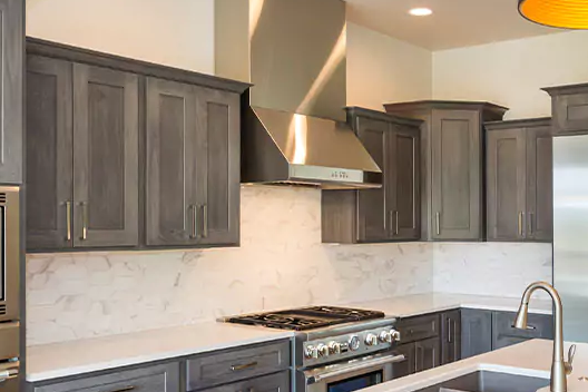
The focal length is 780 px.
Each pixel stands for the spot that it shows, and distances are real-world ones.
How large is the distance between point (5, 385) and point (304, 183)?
6.52 feet

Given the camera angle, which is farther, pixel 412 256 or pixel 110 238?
pixel 412 256

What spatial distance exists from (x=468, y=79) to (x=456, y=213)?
1226 millimetres

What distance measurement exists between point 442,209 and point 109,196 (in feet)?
8.98

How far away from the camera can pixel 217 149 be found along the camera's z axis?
13.6 ft

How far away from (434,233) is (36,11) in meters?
3.08

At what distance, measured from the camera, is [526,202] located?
5415 mm

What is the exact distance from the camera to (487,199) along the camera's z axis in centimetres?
558

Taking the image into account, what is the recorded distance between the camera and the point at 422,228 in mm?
5606

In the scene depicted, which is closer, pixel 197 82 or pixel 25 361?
pixel 25 361

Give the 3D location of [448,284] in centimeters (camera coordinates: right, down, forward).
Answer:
(124, 71, 616)

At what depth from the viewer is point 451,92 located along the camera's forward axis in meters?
6.26

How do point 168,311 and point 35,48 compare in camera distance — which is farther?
point 168,311

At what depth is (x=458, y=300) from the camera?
554 cm

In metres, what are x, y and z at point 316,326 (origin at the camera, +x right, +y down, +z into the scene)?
(0.13, 0.71, 4.20)

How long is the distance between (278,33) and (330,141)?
0.68 meters

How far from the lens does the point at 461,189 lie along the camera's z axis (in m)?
5.58

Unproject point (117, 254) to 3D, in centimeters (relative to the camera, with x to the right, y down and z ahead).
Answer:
(-87, 29, 399)

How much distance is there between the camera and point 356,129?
5.05m

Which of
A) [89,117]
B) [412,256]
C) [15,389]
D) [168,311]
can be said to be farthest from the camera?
[412,256]

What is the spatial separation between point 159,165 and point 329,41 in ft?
5.07

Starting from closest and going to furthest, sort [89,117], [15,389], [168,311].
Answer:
[15,389] < [89,117] < [168,311]

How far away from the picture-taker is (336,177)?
446cm
